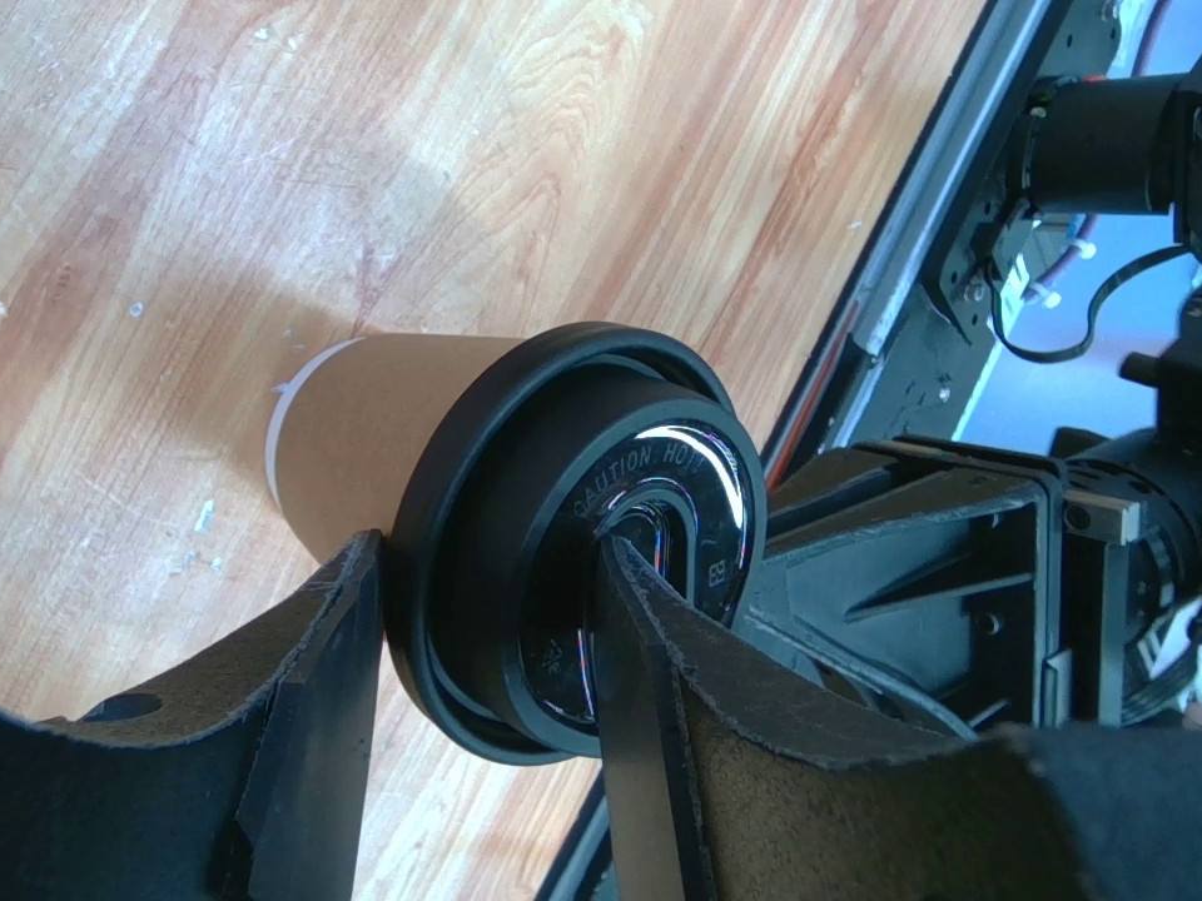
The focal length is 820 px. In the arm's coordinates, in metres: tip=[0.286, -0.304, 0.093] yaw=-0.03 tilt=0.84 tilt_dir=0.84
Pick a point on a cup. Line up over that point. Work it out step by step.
Cup: at (376, 423)
Spot straight below the gripper: (488, 561)
Error right in the picture: about -0.010 m
Error up in the picture: about 0.023 m
Picture right, in the arm's axes = (cos(yaw), sin(yaw)) = (cos(-0.03), sin(-0.03)) = (1.000, -0.030)
Picture up, in the arm's axes = (-sin(yaw), cos(yaw)) = (0.030, 1.000)
Move = error right * picture right + error up * picture up = -0.010 * (1.000, -0.030) + 0.023 * (0.030, 1.000) = (-0.009, 0.023) m
New position = tip + move = (0.286, -0.304) + (-0.009, 0.023) = (0.277, -0.281) m
Distance to move = sqrt((-0.009)^2 + 0.023^2) = 0.025 m
Lined up to begin with (within 0.02 m)? 0.025 >= 0.02, so no
